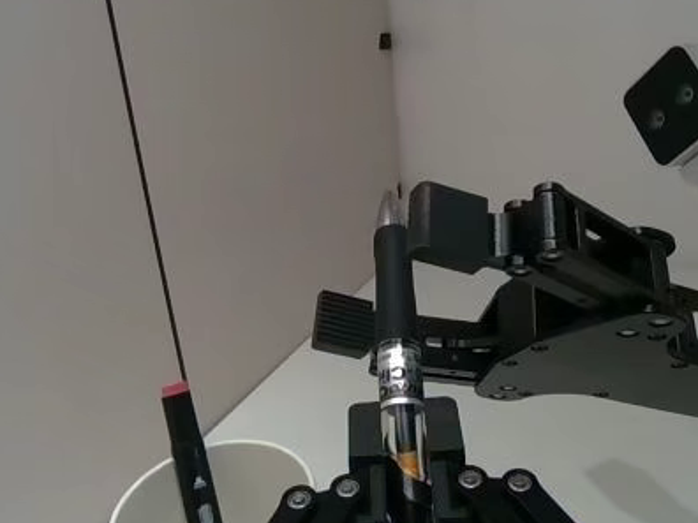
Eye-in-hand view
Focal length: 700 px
Range to the dark pen at column 392, row 326? Reply in plain English.
Answer:
In this image, the depth of the dark pen at column 392, row 326 is roughly 176 mm.
